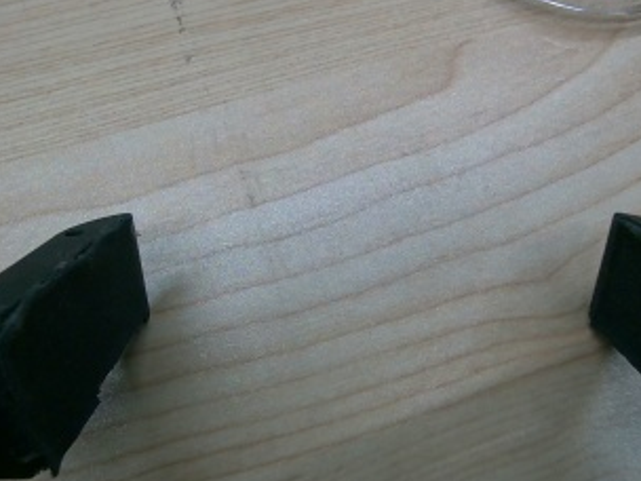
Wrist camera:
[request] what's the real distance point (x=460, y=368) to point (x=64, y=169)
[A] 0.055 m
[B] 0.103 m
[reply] [B] 0.103 m
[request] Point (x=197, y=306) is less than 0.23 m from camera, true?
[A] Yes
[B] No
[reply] [A] Yes
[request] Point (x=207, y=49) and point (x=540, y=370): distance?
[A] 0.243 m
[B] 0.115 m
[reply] [B] 0.115 m
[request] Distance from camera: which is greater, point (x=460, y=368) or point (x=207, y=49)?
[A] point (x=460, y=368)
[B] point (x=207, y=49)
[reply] [B] point (x=207, y=49)
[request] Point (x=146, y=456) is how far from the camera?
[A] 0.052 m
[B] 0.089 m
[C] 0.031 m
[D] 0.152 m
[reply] [B] 0.089 m
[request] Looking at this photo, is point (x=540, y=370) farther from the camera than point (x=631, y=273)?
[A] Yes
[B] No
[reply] [A] Yes
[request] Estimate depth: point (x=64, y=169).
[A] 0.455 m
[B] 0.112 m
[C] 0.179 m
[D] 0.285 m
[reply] [B] 0.112 m
